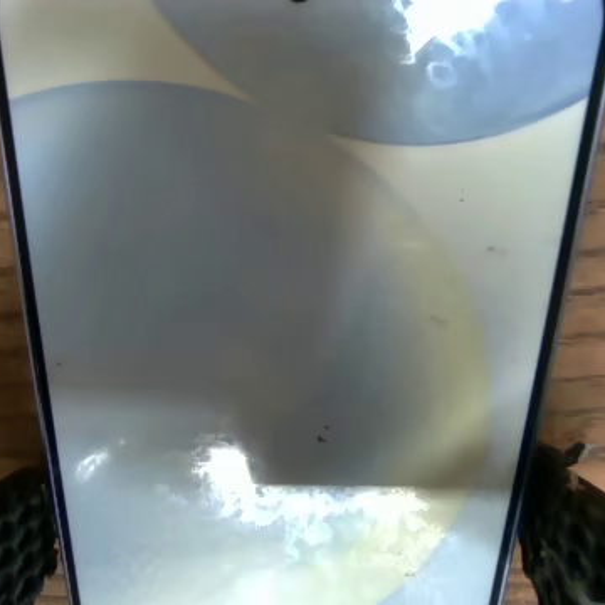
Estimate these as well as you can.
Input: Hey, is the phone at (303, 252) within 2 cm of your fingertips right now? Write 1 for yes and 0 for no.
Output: 0
